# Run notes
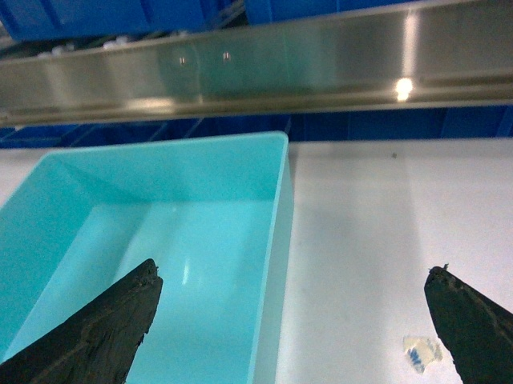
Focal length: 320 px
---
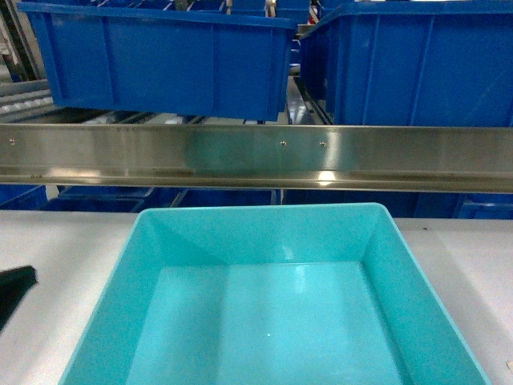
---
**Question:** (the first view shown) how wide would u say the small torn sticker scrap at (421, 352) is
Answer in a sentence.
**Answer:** In reality, the small torn sticker scrap at (421, 352) is 2.7 centimeters wide.

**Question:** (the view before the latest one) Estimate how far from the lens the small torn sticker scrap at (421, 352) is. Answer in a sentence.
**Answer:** The estimated depth of the small torn sticker scrap at (421, 352) from the camera is 26.9 centimeters.

